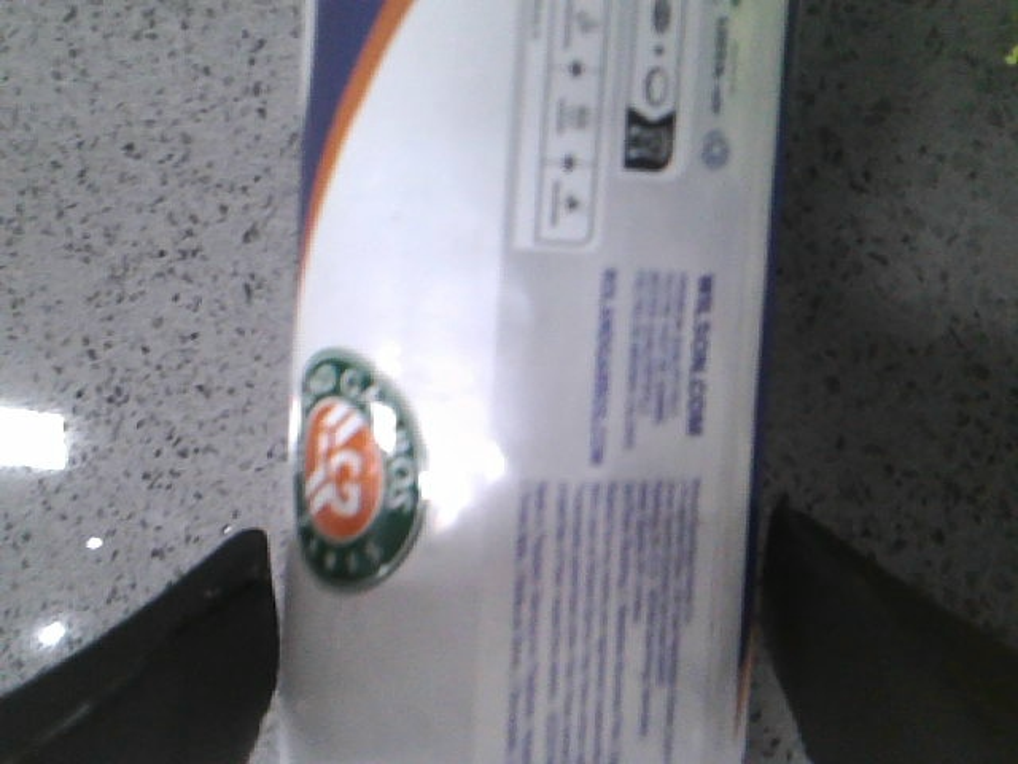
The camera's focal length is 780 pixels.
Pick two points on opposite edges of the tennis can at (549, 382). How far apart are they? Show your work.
True span ≈ 6.0 cm
Opposite edges: (294, 369), (757, 393)
Apparent span = √((757 − 294)² + (393 − 369)²) = 464 px
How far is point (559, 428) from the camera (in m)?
0.09
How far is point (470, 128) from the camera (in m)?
0.09
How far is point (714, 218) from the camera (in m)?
0.09
